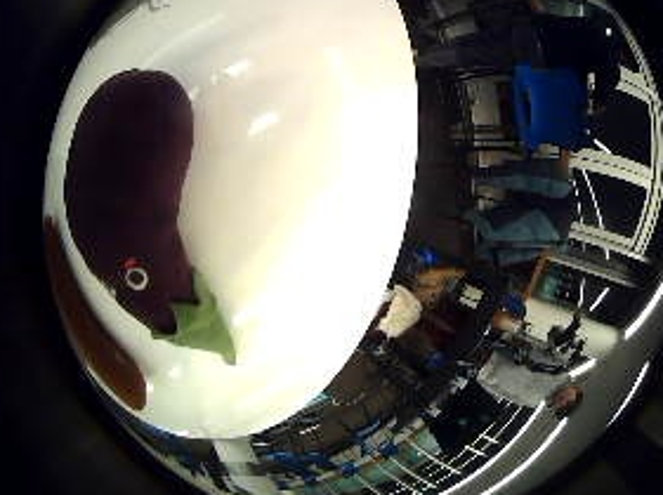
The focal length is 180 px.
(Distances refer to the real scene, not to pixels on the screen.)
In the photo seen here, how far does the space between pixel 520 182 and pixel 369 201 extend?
1.11m

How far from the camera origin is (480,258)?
1.09m

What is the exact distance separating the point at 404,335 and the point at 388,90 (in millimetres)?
2314

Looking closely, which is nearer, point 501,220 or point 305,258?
point 305,258

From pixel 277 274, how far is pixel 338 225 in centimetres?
6.8

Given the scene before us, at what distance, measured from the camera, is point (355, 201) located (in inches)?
6.08

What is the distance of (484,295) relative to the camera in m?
0.68

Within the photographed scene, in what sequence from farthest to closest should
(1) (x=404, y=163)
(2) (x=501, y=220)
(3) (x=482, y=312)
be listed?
1. (2) (x=501, y=220)
2. (3) (x=482, y=312)
3. (1) (x=404, y=163)

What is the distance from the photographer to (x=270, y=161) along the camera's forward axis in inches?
4.49

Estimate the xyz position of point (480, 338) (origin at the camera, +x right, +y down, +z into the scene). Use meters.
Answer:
(0.641, 0.462, 0.596)

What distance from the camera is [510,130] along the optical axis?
850 mm

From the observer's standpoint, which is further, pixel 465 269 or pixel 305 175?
pixel 465 269

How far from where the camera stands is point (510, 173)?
599 millimetres

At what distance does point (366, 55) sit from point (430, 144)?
1444mm

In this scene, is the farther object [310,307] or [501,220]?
[501,220]

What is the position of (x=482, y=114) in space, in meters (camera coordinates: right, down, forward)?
(1.661, -1.434, 1.123)

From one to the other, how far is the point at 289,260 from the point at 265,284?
2.9 centimetres

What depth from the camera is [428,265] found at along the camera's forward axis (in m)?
0.98

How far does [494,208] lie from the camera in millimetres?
818

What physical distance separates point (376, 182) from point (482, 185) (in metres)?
1.15

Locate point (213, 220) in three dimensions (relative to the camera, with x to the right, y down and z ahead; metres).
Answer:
(-0.084, -0.015, 0.114)

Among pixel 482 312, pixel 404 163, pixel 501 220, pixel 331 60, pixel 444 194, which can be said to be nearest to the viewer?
pixel 331 60

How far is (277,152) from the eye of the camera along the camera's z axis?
11.3 cm
